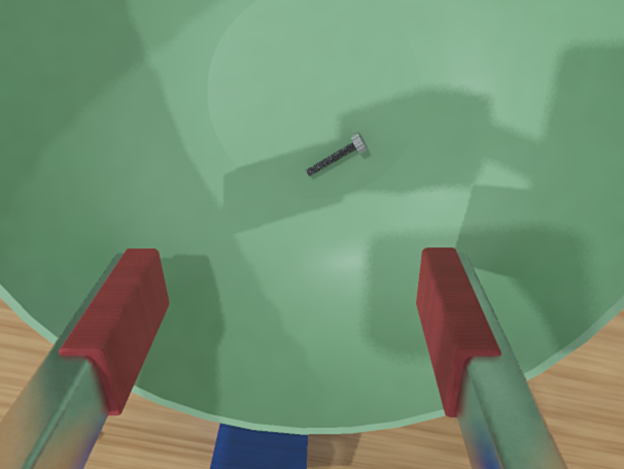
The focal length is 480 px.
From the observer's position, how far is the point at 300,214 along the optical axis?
0.568 ft

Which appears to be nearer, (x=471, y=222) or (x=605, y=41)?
(x=605, y=41)

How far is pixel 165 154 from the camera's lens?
15.8 centimetres

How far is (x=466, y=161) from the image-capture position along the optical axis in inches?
6.09

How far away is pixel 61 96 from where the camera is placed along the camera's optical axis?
131 millimetres

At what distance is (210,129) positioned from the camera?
158mm

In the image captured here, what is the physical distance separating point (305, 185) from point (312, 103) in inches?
1.14

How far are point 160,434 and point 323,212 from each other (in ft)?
0.524

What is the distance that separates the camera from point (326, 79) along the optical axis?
0.149m

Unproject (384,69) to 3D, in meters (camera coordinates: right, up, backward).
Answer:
(0.022, 0.051, -0.146)

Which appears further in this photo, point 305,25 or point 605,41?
point 305,25

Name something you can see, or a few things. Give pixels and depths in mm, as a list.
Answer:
- bowl (272,80): 149 mm
- bolt (340,154): 157 mm
- block (256,468): 201 mm

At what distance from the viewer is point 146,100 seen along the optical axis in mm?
148

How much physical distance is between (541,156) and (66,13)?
13.4 cm

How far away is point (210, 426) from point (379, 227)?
5.76 inches

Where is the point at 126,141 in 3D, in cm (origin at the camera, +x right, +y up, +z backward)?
(-5.8, 2.9, -15.0)

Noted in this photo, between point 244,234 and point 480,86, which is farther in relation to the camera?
point 244,234

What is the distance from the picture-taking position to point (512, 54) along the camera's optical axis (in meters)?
0.133
